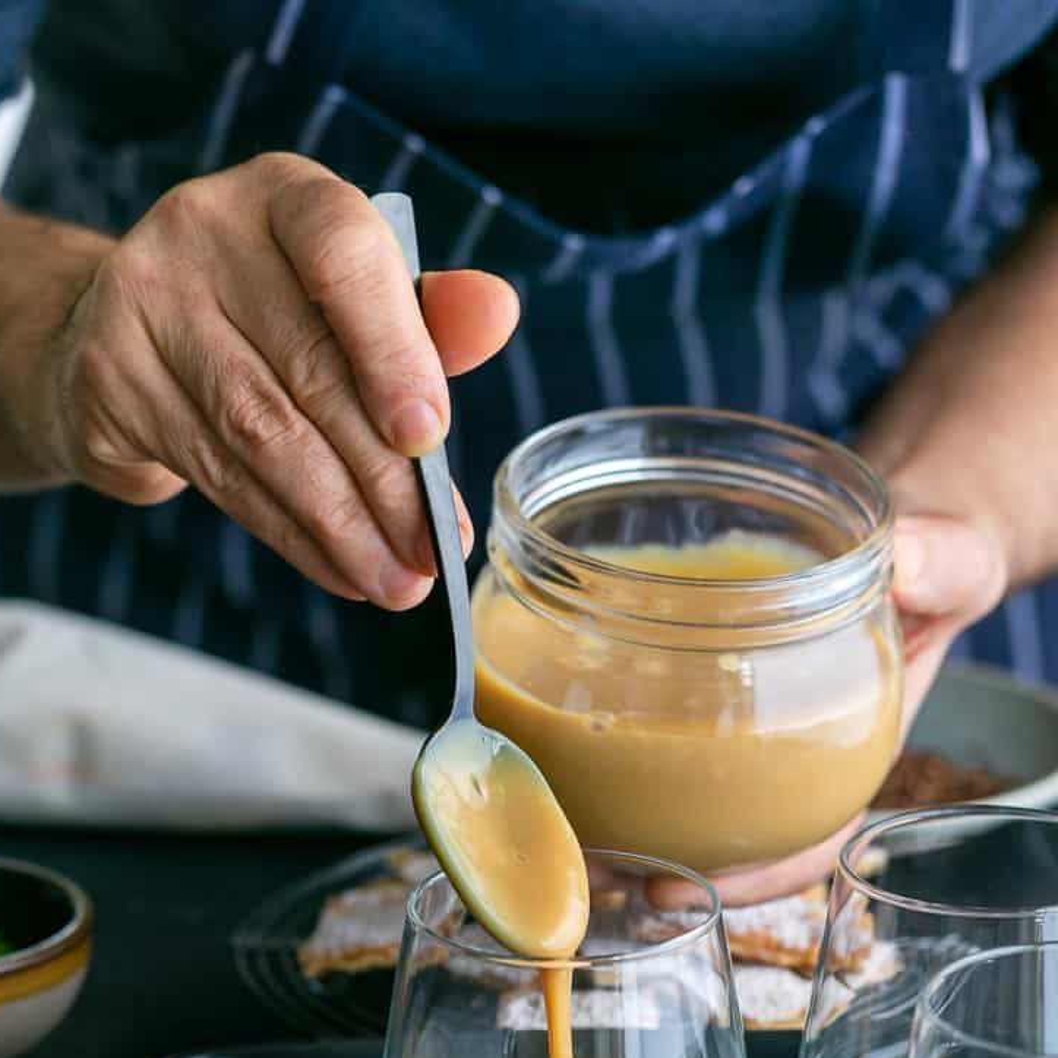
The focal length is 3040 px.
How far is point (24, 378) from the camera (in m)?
0.821
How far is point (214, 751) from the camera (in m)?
0.997
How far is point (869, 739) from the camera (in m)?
0.798
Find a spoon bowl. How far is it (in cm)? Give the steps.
Location: (502, 840)
Edge pixels: (441, 729), (567, 954)
Apparent size = sqrt((567 - 441)**2 + (954 - 729)**2) = 258 px
Real size ~ 6.0 cm
Distance from the camera = focal length * real size / apparent size = 3040 * 6.0 / 258 = 70.7 cm
